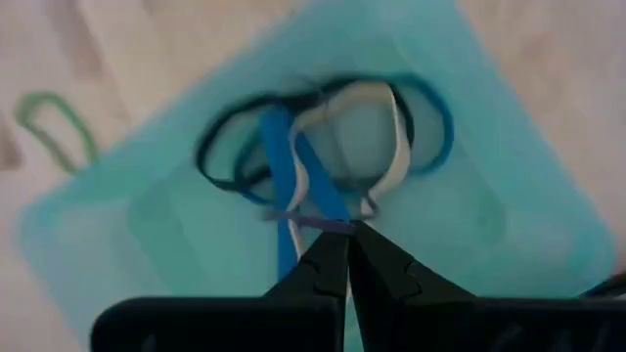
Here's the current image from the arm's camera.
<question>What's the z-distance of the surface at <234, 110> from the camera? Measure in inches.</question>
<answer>8.7</answer>
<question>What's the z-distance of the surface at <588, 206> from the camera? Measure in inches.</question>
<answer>8.0</answer>
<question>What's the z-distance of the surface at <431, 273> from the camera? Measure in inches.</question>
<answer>2.7</answer>
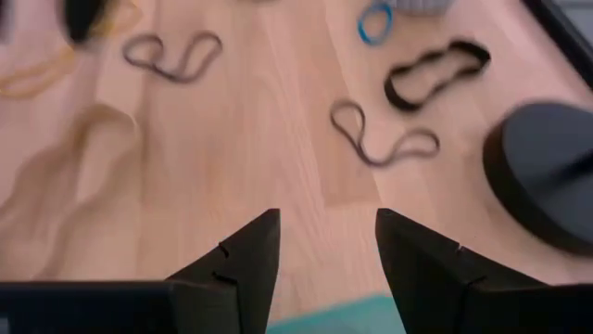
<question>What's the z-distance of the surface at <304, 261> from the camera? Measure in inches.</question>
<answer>8.7</answer>
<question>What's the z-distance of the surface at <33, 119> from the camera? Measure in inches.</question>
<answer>9.7</answer>
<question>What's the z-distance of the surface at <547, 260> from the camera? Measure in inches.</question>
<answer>9.6</answer>
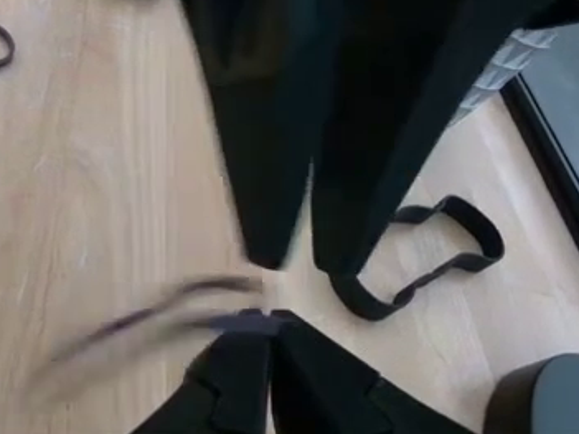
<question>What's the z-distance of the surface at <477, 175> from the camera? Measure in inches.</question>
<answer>16.7</answer>
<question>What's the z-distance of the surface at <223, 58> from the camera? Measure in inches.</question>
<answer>4.0</answer>
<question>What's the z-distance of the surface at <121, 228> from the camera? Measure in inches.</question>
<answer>8.4</answer>
